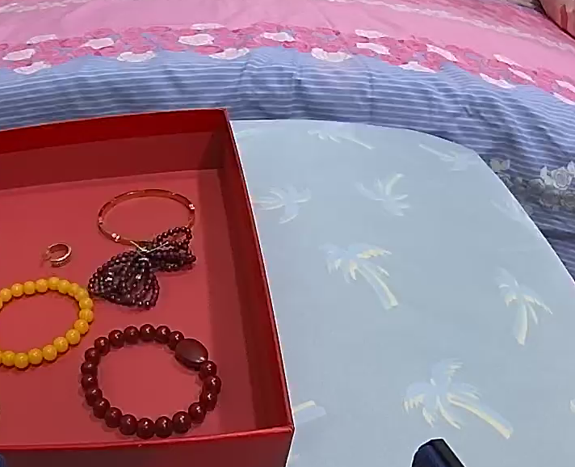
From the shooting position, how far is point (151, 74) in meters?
0.428

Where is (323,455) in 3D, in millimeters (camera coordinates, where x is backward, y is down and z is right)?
(-191, 90, 17)

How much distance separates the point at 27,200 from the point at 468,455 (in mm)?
309

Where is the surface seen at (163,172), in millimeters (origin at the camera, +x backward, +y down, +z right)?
(-343, -44, -86)

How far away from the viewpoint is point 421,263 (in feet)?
0.953

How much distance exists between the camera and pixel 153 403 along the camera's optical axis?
20.1 centimetres

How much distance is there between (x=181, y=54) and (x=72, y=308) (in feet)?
1.007

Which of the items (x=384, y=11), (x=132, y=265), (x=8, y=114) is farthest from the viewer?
(x=384, y=11)

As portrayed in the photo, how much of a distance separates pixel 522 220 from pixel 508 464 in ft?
0.664

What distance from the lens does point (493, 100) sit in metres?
0.467

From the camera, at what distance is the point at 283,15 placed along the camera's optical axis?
60.7cm

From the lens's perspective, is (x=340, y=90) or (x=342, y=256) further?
(x=340, y=90)

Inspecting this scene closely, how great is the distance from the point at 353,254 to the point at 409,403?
0.334 feet

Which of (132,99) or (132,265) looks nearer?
(132,265)

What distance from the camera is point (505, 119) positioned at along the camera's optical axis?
46.8 centimetres

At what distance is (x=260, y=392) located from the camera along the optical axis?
206 mm

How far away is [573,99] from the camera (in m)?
0.530

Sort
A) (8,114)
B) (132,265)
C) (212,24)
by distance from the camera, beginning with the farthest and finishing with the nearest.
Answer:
1. (212,24)
2. (8,114)
3. (132,265)

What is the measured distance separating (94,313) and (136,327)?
3.0 centimetres

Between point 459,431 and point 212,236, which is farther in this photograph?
point 212,236

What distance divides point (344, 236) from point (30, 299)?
18.5 cm

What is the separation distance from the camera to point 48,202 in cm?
31.2

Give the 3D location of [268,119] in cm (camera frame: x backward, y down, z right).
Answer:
(-45.8, -10.5, -1.5)
